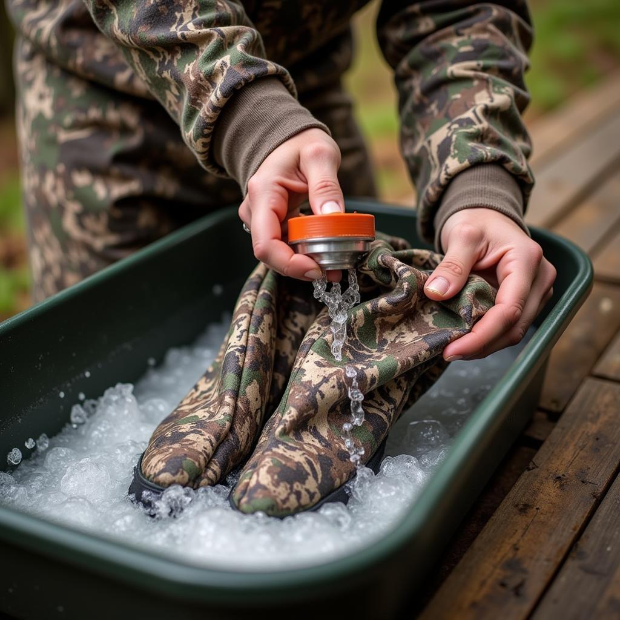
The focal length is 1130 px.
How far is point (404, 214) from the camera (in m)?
1.118
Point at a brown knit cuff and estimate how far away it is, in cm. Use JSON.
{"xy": [257, 127], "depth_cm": 88.6}
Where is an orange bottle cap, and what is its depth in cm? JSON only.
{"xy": [331, 226], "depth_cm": 81.0}
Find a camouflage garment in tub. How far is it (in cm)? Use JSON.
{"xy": [310, 382], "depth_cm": 80.5}
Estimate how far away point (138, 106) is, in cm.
112.1
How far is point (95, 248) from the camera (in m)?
1.174
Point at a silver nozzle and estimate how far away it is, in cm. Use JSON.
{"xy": [334, 250], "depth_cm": 82.0}
